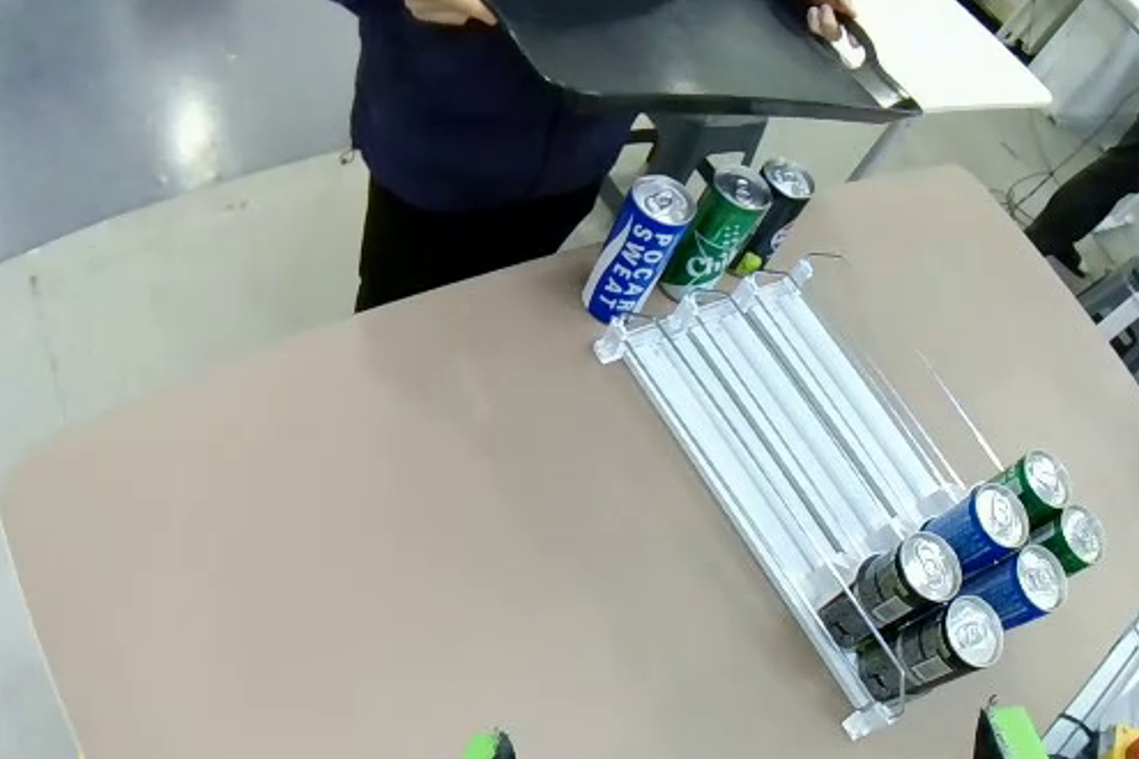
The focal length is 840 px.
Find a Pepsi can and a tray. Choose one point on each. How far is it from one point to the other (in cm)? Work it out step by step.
Pepsi can: pixel (985, 530), depth ~ 57.0 cm
Tray: pixel (735, 60), depth ~ 62.9 cm
Offset across the image ~ 42.6 cm
Depth offset = 62.9 - 57.0 = 5.9 cm
Total distance = sqrt(offset across the image**2 + depth offset**2) = sqrt(42.6**2 + 5.9**2) = 43.0 cm
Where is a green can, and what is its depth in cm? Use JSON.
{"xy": [1041, 479], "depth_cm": 61.6}
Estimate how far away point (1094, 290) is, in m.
2.26
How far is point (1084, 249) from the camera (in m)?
2.92
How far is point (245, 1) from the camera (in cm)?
183.0
